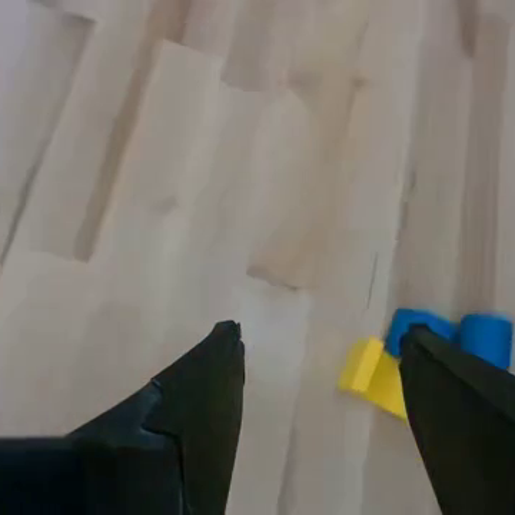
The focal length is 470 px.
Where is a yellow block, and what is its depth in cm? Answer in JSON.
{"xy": [371, 378], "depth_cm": 25.4}
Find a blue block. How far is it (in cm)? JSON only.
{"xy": [485, 329], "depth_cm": 27.1}
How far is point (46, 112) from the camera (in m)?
0.28
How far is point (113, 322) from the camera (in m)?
0.26
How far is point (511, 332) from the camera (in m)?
0.27
